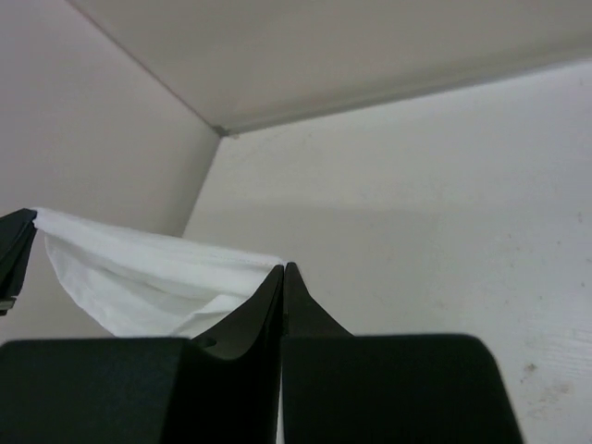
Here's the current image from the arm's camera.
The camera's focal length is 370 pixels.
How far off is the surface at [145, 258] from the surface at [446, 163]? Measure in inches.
19.0 in

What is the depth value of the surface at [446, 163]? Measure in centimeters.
55.9 cm

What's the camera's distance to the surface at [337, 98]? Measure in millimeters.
750 mm

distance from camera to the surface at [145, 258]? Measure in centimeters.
22.0 cm

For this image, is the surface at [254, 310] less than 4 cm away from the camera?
no

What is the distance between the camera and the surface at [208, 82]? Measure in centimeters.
82.7 cm

